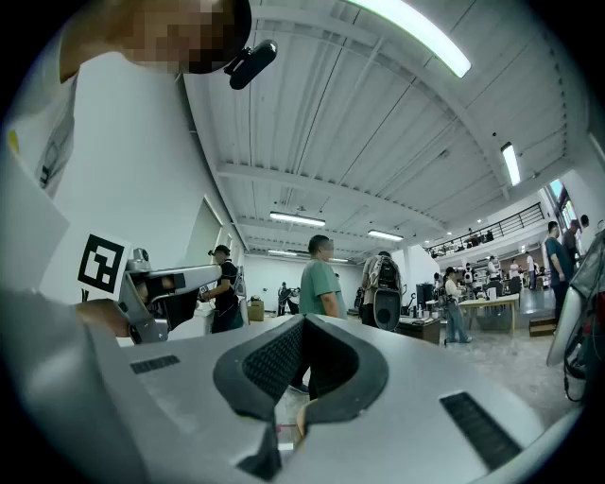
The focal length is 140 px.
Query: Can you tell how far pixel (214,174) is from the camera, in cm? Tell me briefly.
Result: The depth of pixel (214,174) is 187.3 cm.
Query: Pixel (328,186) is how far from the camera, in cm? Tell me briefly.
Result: The distance between the lens and pixel (328,186) is 223.5 cm.
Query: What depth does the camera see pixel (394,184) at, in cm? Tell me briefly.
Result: Along the camera's viewing axis, pixel (394,184) is 212.5 cm out.
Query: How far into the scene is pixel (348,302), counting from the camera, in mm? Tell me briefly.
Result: Seen from the camera, pixel (348,302) lies at a depth of 5128 mm.
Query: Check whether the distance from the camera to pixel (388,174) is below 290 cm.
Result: yes
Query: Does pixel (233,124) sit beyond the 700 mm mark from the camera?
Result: yes
